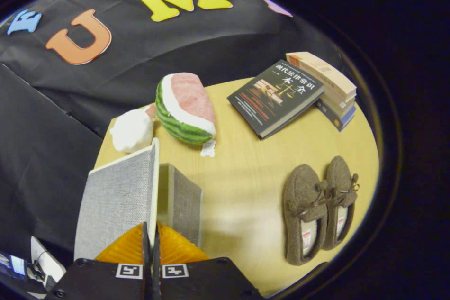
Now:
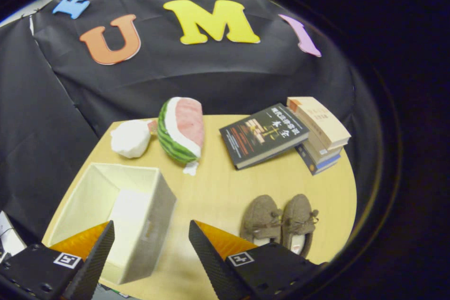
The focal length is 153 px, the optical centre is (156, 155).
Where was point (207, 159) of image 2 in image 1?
[224, 135]
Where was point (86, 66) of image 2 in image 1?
[64, 71]
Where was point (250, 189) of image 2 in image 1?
[282, 160]
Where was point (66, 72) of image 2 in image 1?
[45, 83]
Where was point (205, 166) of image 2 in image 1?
[224, 142]
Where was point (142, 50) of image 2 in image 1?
[115, 38]
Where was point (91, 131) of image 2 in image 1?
[94, 135]
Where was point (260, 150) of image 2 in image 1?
[281, 112]
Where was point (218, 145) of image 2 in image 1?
[232, 115]
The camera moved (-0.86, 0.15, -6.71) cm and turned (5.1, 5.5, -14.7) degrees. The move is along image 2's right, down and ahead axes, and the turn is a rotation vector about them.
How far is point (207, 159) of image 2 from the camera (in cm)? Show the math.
Same point in image 1: (224, 135)
Lens distortion: too large to triangulate
Depth ≈ 46.7 cm
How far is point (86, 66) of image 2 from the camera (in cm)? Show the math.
Same point in image 1: (64, 71)
Lens distortion: too large to triangulate
Depth ≈ 63.8 cm
